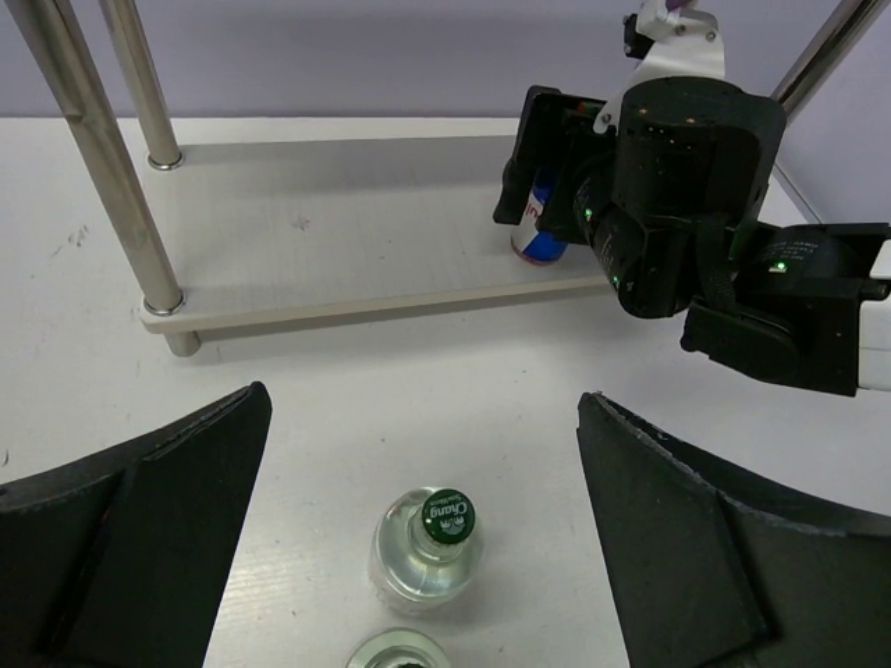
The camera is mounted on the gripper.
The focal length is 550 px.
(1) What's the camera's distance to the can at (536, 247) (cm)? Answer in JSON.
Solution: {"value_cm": 48.2}
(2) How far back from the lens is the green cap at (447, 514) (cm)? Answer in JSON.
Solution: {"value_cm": 26.7}
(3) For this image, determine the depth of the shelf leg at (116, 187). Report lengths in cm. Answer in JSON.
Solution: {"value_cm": 30.8}
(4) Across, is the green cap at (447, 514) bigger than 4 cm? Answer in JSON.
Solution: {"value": false}
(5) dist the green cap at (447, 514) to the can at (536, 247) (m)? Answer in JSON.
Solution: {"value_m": 0.284}
